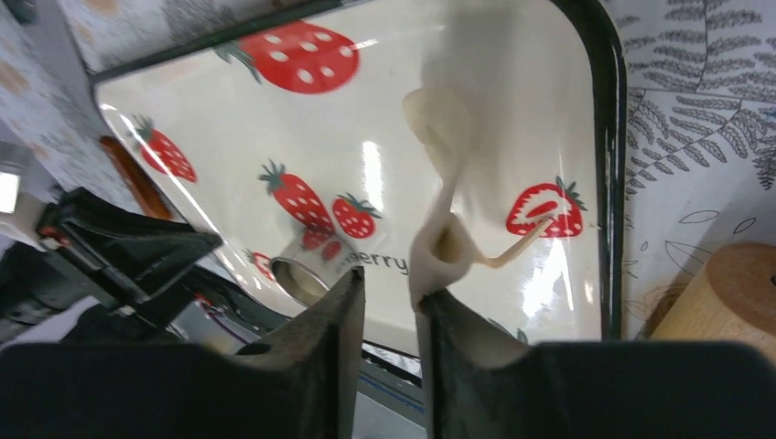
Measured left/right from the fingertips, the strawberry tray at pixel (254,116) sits 8.0cm left.
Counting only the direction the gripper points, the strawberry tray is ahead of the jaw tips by 11.7cm.
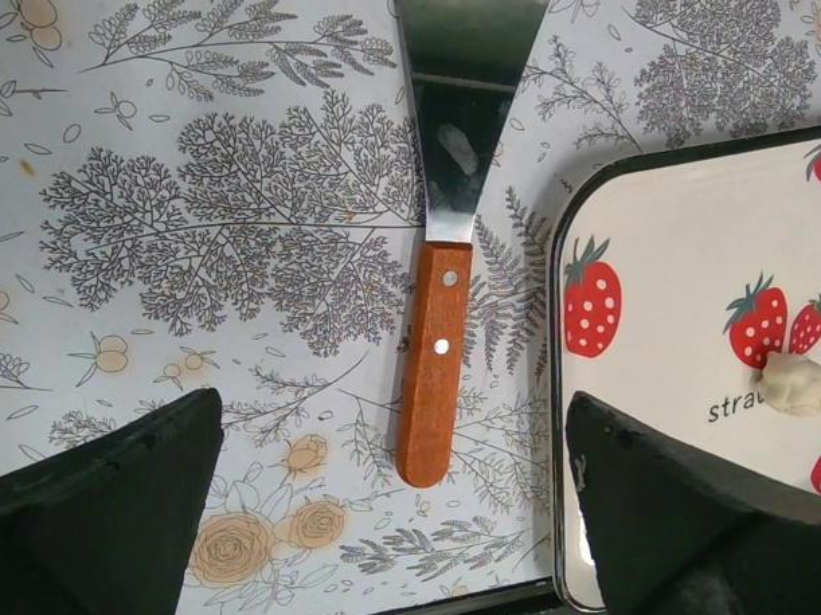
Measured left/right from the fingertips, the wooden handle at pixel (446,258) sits 2.3cm right.
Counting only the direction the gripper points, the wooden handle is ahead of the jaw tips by 9.9cm.
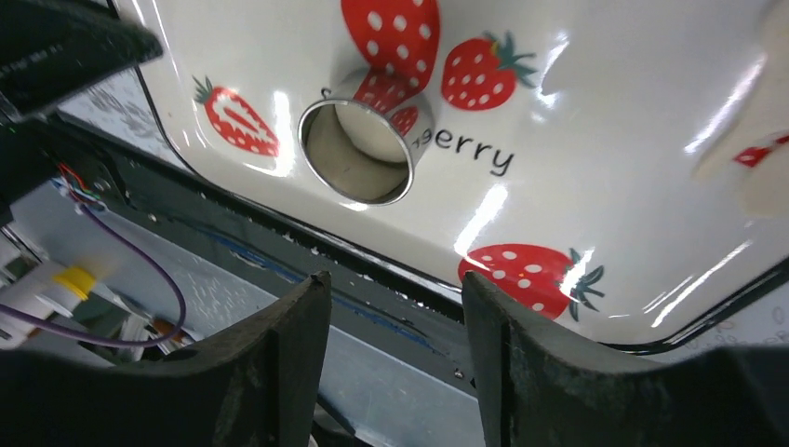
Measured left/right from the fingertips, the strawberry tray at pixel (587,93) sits 7.7cm right.
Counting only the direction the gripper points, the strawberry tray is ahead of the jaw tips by 6.3cm.
